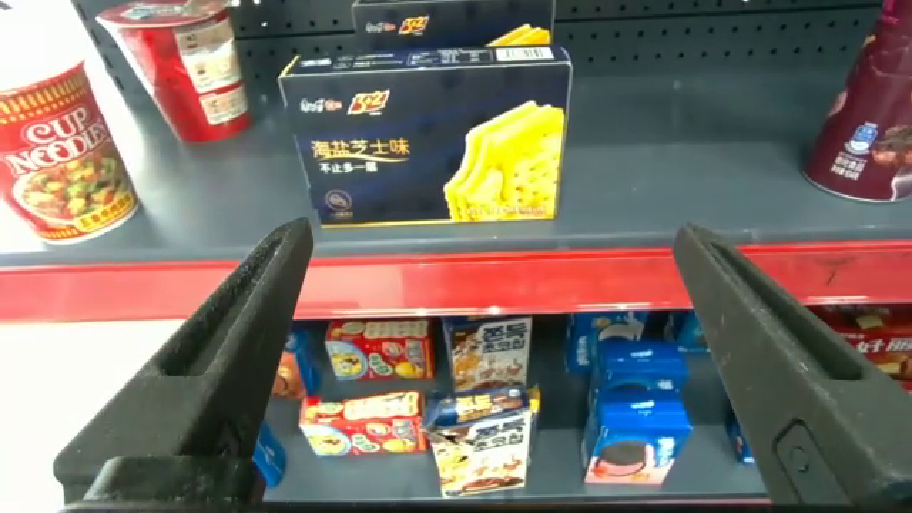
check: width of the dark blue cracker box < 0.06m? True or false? false
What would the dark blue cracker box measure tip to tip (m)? I'd say 0.156m.
